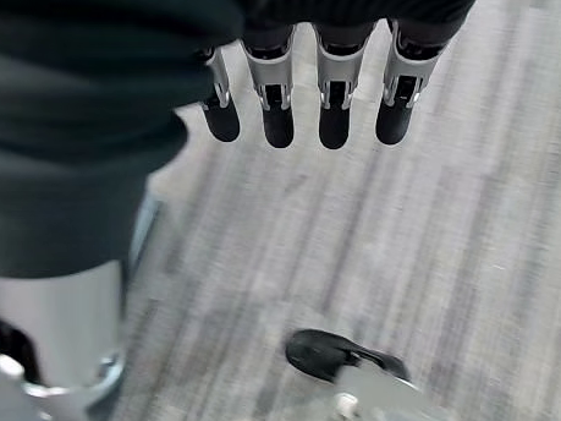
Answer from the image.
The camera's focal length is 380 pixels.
Query: Work out how far point (462, 381) is from the camera's viewpoint. Report lengths in cm. Round it.
Result: 53
Query: Work out how far point (306, 300) is from the camera's viewpoint. Report lengths in cm. Round it.
Result: 62
Query: Work out how far point (430, 193) is from the camera's viewpoint. Report lengths in cm. Round it.
Result: 63
Query: Work out how far point (556, 115) is from the camera's viewpoint. Report lengths in cm. Round it.
Result: 62
Query: Work out how far point (516, 283) is from the camera's viewpoint. Report lengths in cm. Round it.
Result: 56
